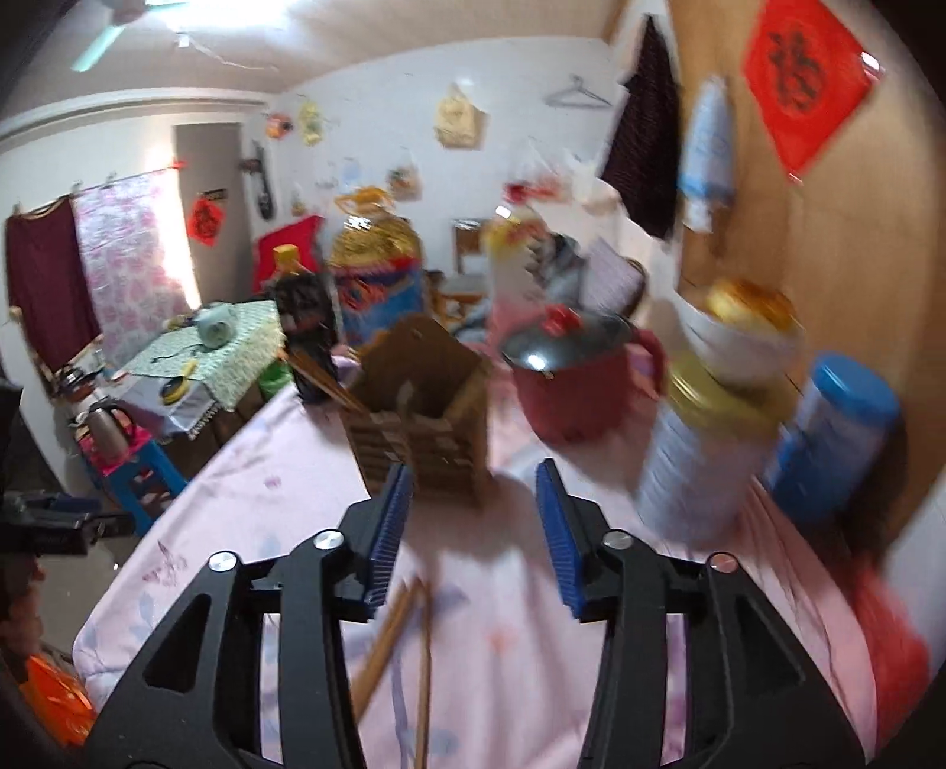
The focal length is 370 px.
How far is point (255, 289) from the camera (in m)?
2.484
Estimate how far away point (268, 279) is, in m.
2.465
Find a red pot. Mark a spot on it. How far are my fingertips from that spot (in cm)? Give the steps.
Where the fingertips would meet: pixel (476, 479), depth ~ 12.9 cm
Red pot: pixel (569, 364), depth ~ 38.6 cm
Ahead = object depth - fingertip depth = 38.6 - 12.9 = 25.7 cm
Right of the fingertips ~ 10.3 cm
Down from the fingertips ~ -5.2 cm
Distance = sqrt(ahead**2 + right**2 + down**2) = sqrt(25.7**2 + 10.3**2 + (-5.2)**2) = 28.2 cm
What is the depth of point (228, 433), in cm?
165.9
